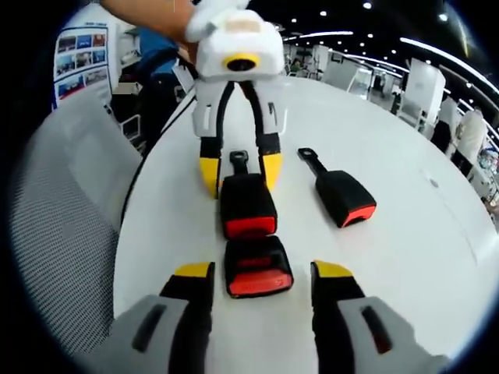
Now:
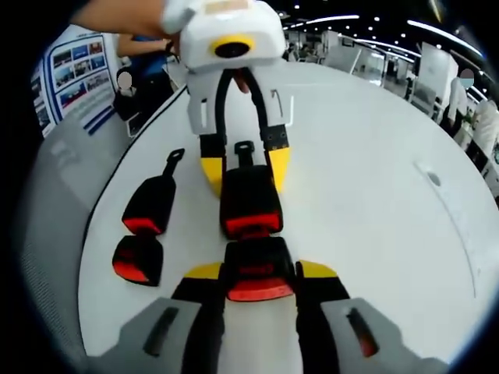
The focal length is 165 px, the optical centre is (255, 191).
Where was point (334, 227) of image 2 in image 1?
[391, 215]
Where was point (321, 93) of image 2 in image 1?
[337, 111]
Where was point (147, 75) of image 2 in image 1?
[156, 75]
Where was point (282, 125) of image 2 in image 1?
moved
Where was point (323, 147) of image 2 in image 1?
[364, 160]
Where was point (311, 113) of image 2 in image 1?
[341, 130]
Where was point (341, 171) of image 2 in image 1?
[381, 178]
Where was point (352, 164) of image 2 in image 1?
[385, 173]
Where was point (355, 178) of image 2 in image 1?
[390, 183]
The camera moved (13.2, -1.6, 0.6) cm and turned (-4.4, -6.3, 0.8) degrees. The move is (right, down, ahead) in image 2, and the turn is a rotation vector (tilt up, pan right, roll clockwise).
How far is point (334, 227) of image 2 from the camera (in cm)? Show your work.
In image 1: (391, 215)
Lens distortion: too large to triangulate
Depth ≈ 14.5 cm
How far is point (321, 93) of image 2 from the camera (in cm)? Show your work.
In image 1: (337, 111)
Lens distortion: too large to triangulate
Depth ≈ 42.1 cm
